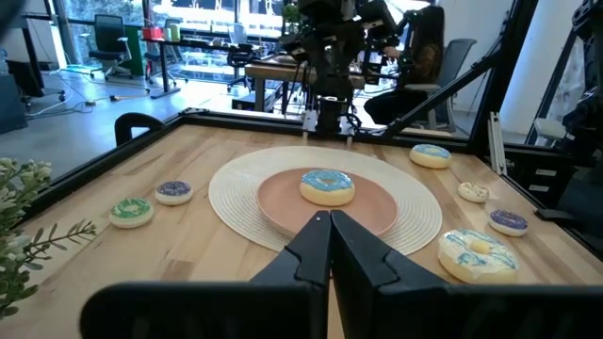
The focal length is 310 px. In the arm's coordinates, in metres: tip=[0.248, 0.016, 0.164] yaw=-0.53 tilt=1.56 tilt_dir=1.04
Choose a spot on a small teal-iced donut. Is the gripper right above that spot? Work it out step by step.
Small teal-iced donut: pixel (327, 189)
Spot straight below the gripper: below the picture
Gap right in the picture ≈ 0.033 m
Gap up in the picture ≈ 0.301 m
Picture right, in the arm's axes = (cos(yaw), sin(yaw)) = (cos(-0.53), sin(-0.53)) = (0.863, -0.506)
Picture up, in the arm's axes = (-sin(yaw), cos(yaw)) = (0.506, 0.863)
Move = gap right × picture right + gap up × picture up = 0.033 × (0.863, -0.506) + 0.301 × (0.506, 0.863) = (0.181, 0.243) m
New position = tip + move = (0.248, 0.016) + (0.181, 0.243) = (0.429, 0.259) m
Length of the move = √(0.181² + 0.243²) = 0.303 m
Lined up (within 0.02 m)? 0.303 ≥ 0.02, so no
